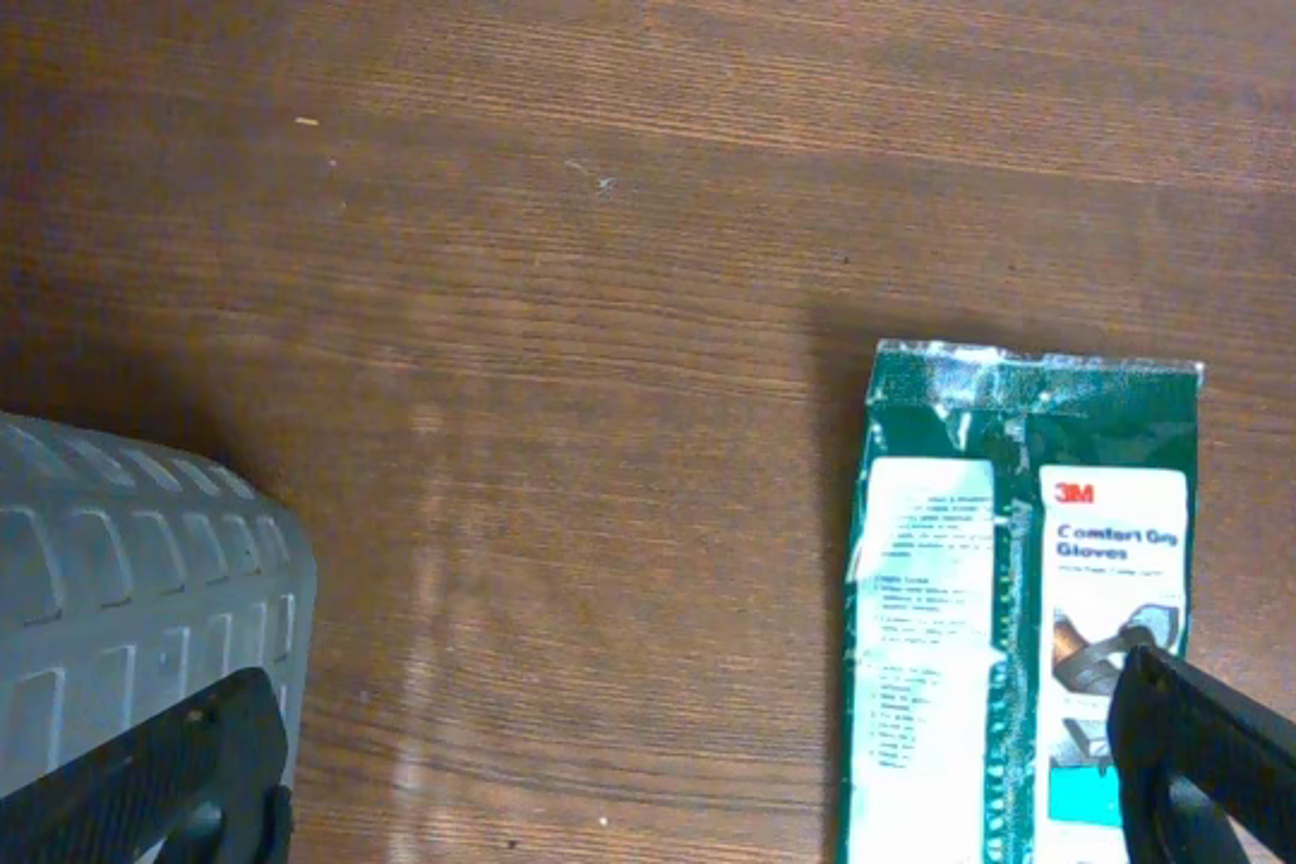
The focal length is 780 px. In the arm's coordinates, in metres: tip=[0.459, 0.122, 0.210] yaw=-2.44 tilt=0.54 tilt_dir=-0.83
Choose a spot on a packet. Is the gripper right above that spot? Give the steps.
Packet: pixel (1026, 478)
Where the gripper would land: (686, 566)
Offset right in the picture ≈ 0.131 m
Offset up in the picture ≈ 0.036 m
Picture right, in the arm's axes = (cos(yaw), sin(yaw)) = (cos(-2.44), sin(-2.44)) = (-0.764, -0.645)
Picture up, in the arm's axes = (-sin(yaw), cos(yaw)) = (0.645, -0.764)
Move = offset right × picture right + offset up × picture up = 0.131 × (-0.764, -0.645) + 0.036 × (0.645, -0.764) = (-0.077, -0.112) m
Target = tip + move = (0.459, 0.122) + (-0.077, -0.112) = (0.382, 0.010) m
Length of the move = √((-0.077)² + (-0.112)²) = 0.136 m
Lined up (within 0.02 m)? 0.136 ≥ 0.02, so no
